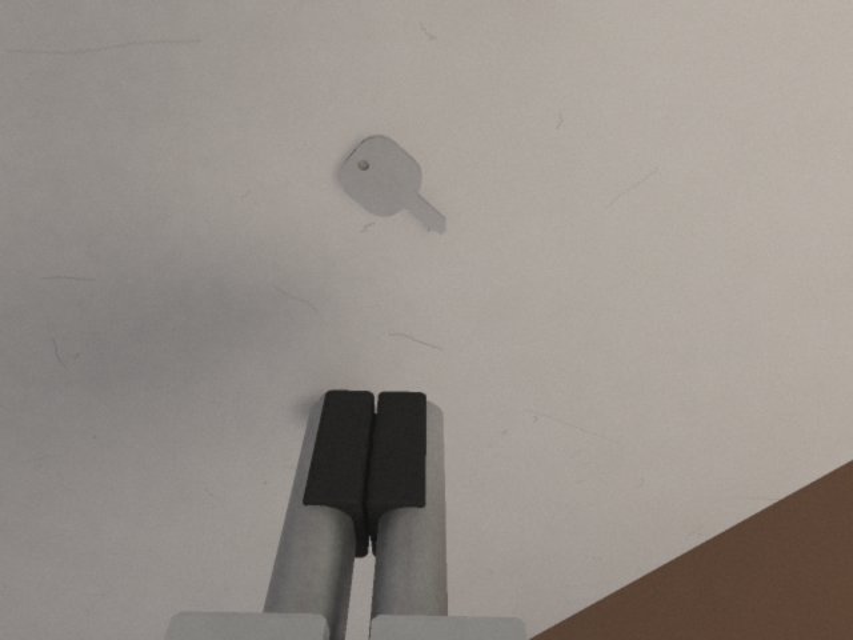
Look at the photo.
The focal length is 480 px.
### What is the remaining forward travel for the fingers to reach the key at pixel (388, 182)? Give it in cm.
Close to 9.1 cm.

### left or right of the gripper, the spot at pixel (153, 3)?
Going by the photo, left.

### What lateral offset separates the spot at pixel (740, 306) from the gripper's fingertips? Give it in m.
Estimate: 0.144 m to the right.

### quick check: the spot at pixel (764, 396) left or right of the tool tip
Should be right.

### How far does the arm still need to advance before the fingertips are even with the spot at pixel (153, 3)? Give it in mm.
Approx. 97 mm.

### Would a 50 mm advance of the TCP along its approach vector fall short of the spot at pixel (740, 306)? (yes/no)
yes

